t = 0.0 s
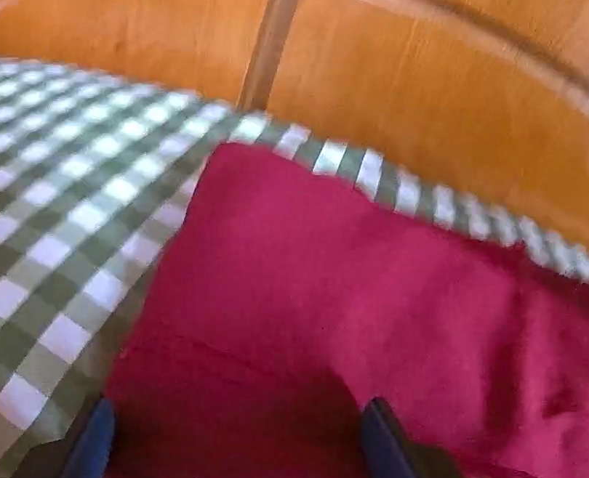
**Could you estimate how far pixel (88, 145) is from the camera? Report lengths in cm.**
24.4

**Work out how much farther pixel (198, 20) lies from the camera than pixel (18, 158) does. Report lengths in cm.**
13.7

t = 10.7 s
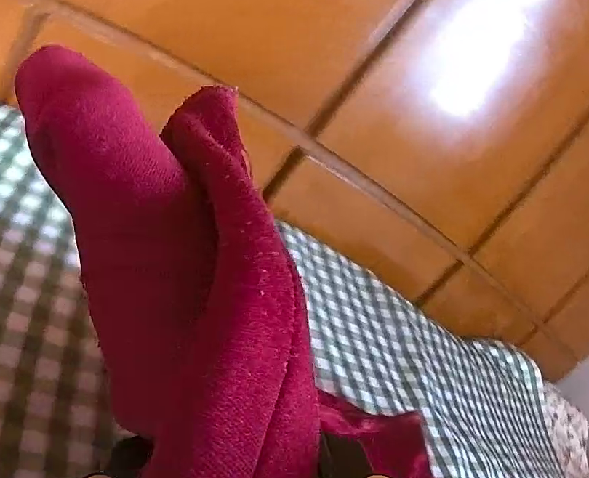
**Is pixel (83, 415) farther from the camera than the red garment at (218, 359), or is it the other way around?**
pixel (83, 415)

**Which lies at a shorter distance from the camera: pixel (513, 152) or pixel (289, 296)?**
pixel (289, 296)

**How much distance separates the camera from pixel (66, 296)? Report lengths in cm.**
28.6

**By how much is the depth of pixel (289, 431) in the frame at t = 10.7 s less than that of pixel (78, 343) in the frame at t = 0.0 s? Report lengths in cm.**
5.2

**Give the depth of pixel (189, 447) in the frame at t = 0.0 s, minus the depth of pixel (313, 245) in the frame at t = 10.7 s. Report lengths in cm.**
-52.2

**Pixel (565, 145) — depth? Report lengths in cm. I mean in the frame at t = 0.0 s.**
32.5

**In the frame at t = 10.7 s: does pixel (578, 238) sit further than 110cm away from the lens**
No

